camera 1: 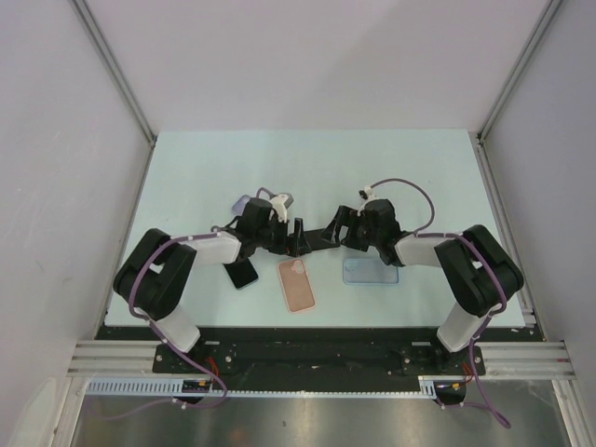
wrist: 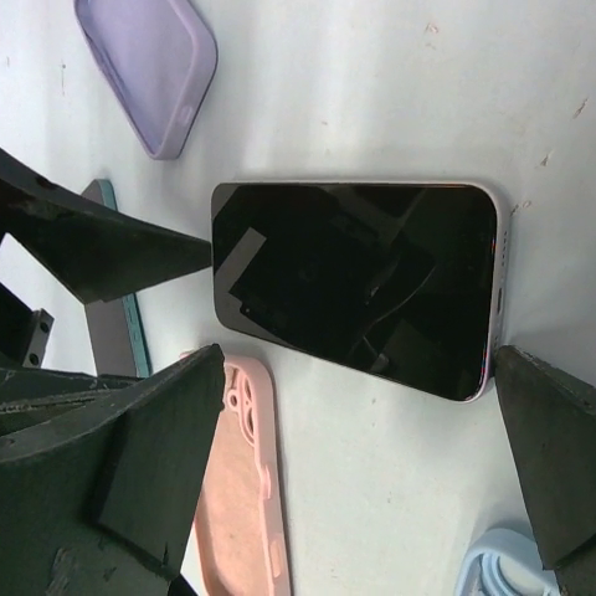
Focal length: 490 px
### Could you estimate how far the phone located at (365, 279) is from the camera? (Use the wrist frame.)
~6.9 in.

